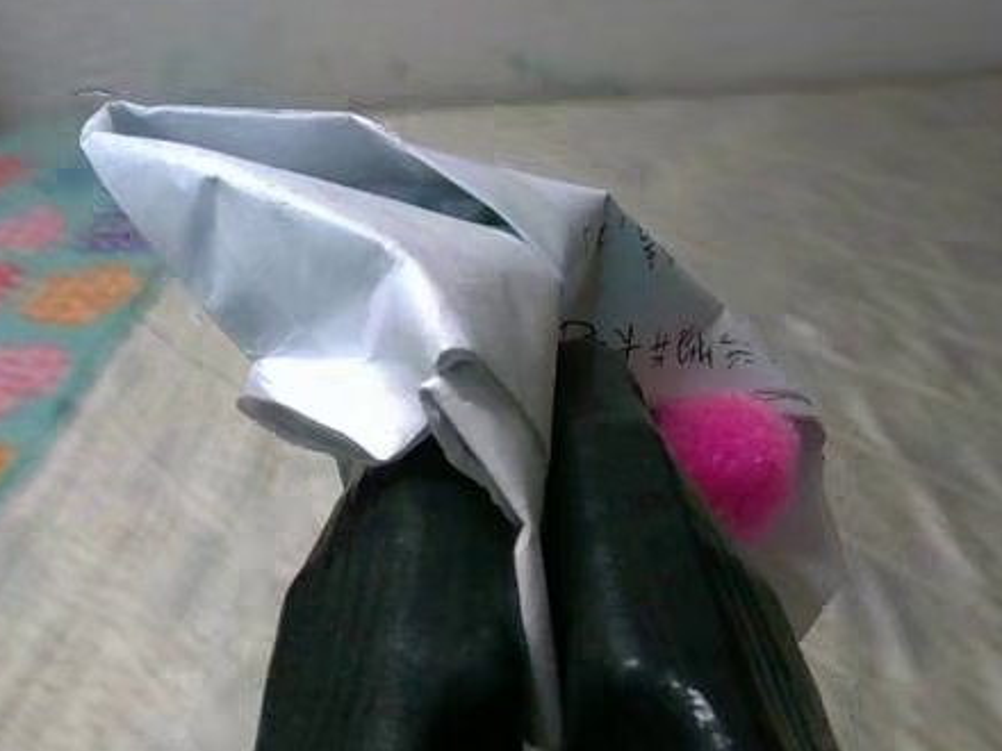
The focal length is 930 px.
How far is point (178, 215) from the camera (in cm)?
8.8
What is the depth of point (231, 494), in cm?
67.6
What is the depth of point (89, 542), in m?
0.649
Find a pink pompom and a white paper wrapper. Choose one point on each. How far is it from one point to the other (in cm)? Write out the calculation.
Pink pompom: at (736, 447), depth ~ 10.6 cm
White paper wrapper: at (399, 283), depth ~ 7.3 cm
Difference across the image ~ 4.1 cm
Depth difference = 10.6 - 7.3 = 3.3 cm
Total distance = sqrt(difference across the image**2 + depth difference**2) = sqrt(4.1**2 + 3.3**2) = 5.3 cm
